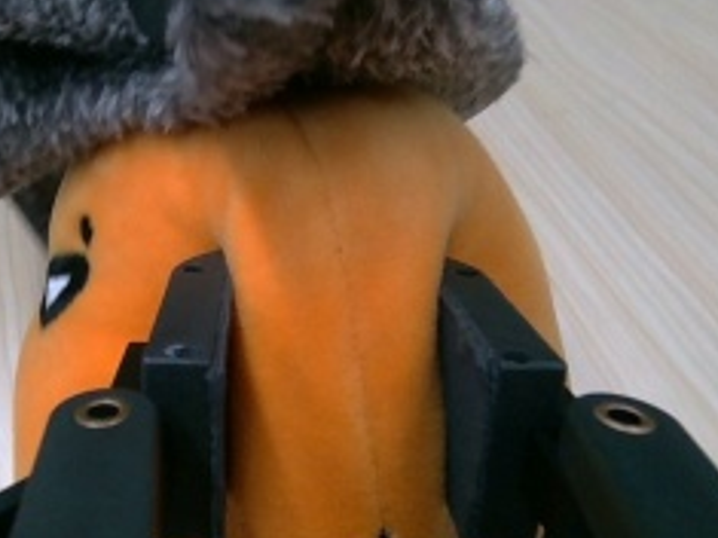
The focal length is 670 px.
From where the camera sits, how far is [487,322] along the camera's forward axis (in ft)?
0.273

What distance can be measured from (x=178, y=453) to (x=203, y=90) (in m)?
0.051

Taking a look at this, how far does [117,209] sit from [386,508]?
0.053m

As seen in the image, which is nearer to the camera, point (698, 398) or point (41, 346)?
point (41, 346)

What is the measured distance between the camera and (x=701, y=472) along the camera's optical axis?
0.065 m

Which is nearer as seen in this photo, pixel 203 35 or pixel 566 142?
pixel 203 35

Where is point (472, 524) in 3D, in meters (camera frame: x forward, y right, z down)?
(0.079, 0.013, 0.029)

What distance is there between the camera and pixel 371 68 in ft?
0.298

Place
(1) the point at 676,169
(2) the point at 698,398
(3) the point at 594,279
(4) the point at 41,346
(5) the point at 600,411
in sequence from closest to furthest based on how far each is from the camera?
1. (5) the point at 600,411
2. (4) the point at 41,346
3. (2) the point at 698,398
4. (3) the point at 594,279
5. (1) the point at 676,169

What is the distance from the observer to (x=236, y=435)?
0.267 ft

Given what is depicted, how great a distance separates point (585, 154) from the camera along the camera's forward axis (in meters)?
0.303

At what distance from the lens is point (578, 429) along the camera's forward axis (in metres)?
0.070

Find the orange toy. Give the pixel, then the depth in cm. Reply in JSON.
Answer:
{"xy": [328, 224], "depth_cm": 8.5}

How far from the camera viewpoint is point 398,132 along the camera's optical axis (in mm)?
93

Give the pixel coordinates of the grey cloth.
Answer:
(175,29)

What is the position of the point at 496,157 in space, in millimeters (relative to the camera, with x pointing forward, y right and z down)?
(296, 57, -48)

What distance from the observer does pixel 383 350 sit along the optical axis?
0.084 meters

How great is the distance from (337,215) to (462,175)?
2.5 cm

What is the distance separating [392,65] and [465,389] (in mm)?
44
